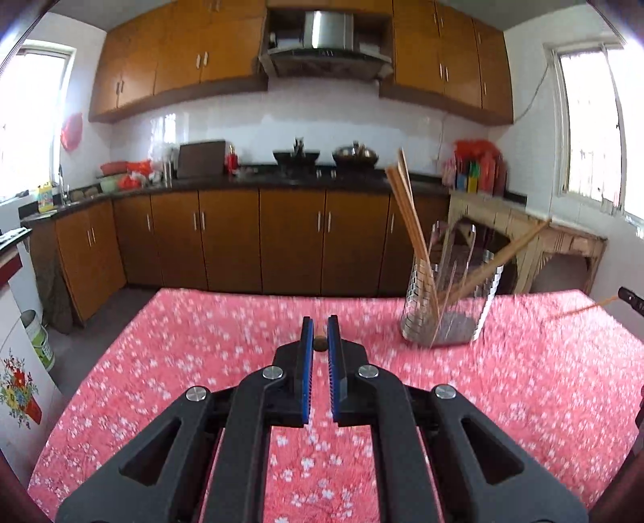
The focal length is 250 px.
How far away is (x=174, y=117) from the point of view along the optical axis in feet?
5.205

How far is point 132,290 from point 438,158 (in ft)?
8.841

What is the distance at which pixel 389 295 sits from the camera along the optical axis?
165.5cm

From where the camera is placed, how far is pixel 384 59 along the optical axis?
1.153 m

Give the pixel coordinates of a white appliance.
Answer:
(20, 381)

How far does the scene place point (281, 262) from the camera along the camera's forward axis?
4.948 ft

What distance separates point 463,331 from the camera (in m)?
0.327

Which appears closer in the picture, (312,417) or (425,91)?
(312,417)

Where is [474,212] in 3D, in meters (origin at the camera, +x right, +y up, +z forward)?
(0.798, 0.255, 1.099)

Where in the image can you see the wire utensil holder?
(449, 305)

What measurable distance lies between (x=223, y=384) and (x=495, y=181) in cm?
213.9

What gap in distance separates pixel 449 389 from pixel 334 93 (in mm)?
2055

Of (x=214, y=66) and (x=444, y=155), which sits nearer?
(x=214, y=66)

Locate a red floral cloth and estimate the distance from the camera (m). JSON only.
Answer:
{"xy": [201, 342], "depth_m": 0.311}

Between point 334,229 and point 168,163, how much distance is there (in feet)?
4.877

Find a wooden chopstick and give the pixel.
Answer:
(320, 342)

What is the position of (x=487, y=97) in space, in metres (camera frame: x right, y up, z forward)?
(1.299, 1.284, 1.287)

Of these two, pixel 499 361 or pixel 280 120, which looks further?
pixel 280 120

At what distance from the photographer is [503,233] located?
879 millimetres

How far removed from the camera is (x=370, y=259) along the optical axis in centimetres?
153.0

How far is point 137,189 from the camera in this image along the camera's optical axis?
131.6cm
